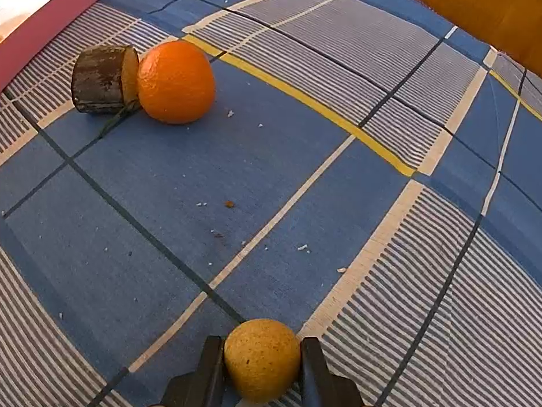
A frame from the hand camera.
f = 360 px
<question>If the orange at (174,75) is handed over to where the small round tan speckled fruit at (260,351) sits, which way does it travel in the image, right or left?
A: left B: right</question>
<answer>B</answer>
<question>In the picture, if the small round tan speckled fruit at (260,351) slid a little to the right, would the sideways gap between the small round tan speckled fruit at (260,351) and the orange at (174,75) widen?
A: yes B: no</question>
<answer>A</answer>
